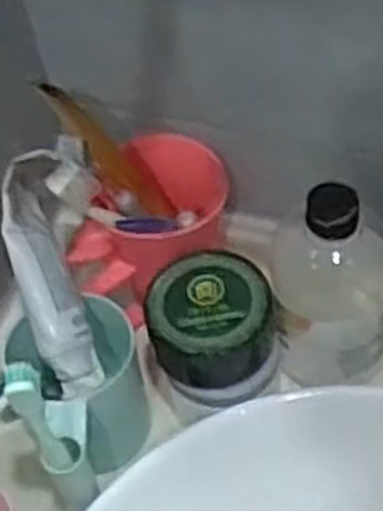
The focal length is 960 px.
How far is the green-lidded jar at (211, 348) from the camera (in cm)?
60.0
